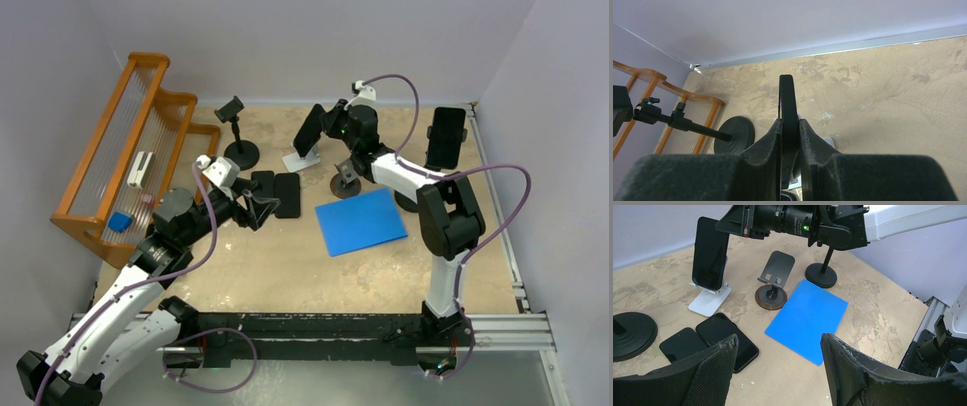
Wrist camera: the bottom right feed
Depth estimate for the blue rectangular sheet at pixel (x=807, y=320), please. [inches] 19.5
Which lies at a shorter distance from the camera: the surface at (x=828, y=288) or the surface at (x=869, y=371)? surface at (x=869, y=371)
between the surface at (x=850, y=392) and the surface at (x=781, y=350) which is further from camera surface at (x=781, y=350)
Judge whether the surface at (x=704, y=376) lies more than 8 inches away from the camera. no
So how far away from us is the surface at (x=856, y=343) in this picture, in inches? 19.4
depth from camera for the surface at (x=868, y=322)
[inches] 21.4
